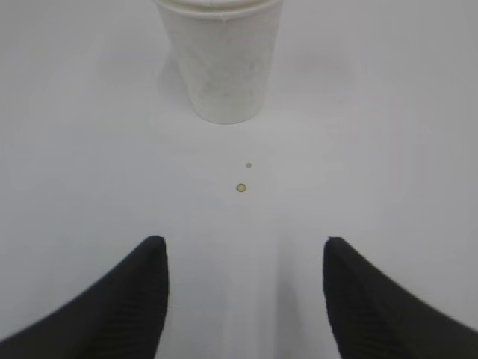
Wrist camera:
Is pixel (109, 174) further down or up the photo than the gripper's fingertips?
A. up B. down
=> A
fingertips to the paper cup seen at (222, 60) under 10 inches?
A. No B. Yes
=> B
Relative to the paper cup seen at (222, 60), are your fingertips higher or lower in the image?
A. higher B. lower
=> B
